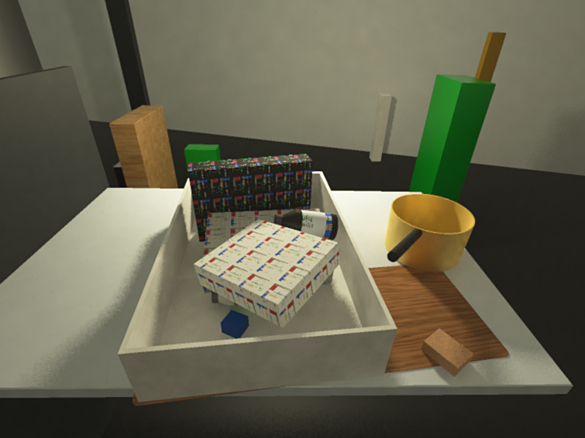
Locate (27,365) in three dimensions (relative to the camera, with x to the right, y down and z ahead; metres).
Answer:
(-0.455, 0.252, 0.549)

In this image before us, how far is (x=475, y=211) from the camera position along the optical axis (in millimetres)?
2512

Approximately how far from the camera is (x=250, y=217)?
0.788 m

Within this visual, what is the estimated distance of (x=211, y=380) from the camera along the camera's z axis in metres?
0.490

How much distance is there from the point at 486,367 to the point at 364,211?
1.828 ft

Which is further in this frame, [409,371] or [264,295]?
[409,371]

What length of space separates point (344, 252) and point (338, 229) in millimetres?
67

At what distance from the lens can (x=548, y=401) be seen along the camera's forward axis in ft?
4.047

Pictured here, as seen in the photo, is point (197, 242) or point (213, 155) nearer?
point (197, 242)

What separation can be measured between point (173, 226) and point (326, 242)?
354 mm

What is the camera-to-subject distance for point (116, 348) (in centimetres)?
57.9

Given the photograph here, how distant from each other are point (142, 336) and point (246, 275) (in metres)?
0.186

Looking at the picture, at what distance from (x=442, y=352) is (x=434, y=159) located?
4.699 feet

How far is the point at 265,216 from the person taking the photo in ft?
2.605

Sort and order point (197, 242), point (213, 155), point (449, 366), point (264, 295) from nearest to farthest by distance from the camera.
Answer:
point (264, 295)
point (449, 366)
point (197, 242)
point (213, 155)

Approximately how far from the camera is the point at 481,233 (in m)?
2.246

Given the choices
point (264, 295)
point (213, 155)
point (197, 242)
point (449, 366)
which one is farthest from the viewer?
point (213, 155)

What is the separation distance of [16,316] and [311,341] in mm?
605

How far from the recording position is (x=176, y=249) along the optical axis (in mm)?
728

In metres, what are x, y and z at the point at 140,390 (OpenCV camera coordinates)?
(-0.230, 0.260, 0.482)

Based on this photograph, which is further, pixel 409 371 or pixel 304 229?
pixel 304 229

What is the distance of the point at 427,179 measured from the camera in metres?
1.841

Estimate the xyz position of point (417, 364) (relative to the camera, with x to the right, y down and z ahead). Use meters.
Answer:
(0.221, 0.260, 0.557)
